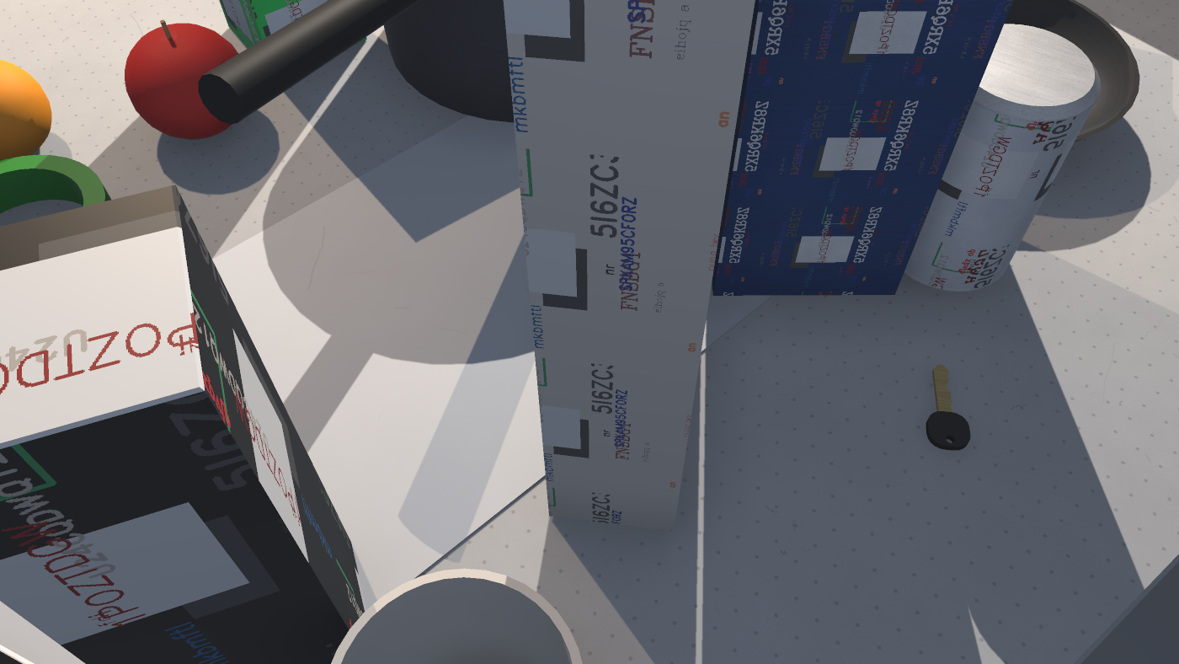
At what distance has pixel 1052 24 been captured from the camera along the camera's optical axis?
0.60 metres

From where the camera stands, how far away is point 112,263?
21.9cm

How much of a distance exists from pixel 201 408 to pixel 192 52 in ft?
1.28

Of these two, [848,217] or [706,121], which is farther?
[848,217]

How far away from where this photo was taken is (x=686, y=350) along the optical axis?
302mm

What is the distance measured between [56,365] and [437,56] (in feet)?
1.27

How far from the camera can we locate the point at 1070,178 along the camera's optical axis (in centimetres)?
54.2

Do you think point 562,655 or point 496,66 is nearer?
point 562,655

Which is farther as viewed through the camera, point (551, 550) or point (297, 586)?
point (551, 550)

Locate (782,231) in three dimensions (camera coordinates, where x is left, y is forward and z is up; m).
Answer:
(-0.093, 0.449, 0.048)

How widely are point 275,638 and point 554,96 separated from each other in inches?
7.66

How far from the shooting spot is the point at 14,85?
1.717 ft

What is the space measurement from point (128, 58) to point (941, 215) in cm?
45.0

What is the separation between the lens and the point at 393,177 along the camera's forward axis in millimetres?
544

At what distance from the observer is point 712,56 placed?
21.2 cm

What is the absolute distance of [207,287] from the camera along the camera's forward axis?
0.782 ft

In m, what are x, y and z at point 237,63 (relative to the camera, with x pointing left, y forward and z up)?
(0.143, 0.379, 0.109)
